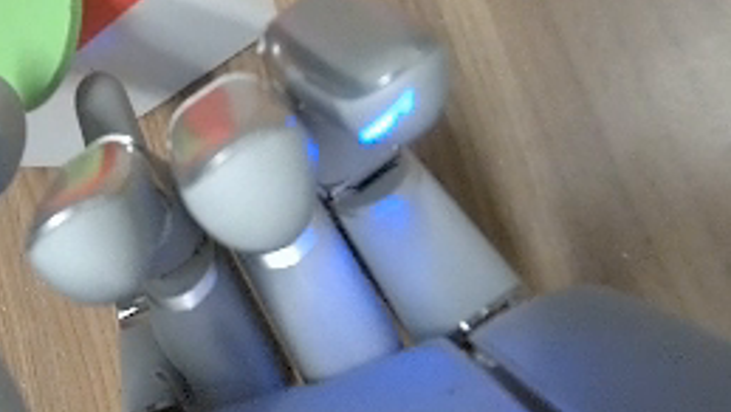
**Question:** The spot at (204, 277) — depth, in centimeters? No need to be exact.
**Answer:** About 10 centimeters.

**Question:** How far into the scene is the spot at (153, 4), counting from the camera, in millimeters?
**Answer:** About 158 millimeters.

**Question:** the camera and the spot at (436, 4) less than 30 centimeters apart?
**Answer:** Yes.

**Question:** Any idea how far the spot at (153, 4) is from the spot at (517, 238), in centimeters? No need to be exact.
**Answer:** About 11 centimeters.

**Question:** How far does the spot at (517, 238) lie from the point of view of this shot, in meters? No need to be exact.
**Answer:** About 0.18 meters.

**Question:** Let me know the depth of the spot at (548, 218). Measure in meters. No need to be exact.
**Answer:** About 0.18 meters.

